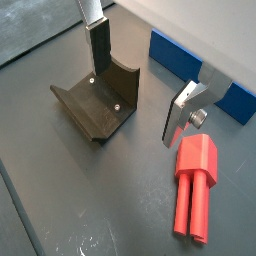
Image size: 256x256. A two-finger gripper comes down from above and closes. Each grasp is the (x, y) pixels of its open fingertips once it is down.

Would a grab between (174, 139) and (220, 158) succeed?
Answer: Yes

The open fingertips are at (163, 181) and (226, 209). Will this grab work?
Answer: Yes

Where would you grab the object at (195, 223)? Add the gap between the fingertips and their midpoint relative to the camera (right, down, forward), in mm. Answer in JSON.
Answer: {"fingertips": [[173, 194], [221, 164]], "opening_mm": 85, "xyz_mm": [105, 54, 222]}

